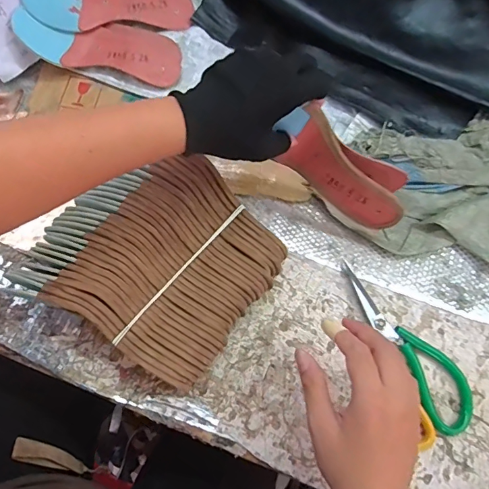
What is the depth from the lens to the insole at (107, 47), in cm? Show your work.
Opposite edges: (12, 29), (181, 64)
Physical size across the view: about 21.5 cm
Apparent size = sqrt((181 - 12)^2 + (64 - 29)^2) = 173 px
Focal length: about 420 px
Distance = focal length * physical size / apparent size = 420 * 21.5 / 173 = 52.2 cm
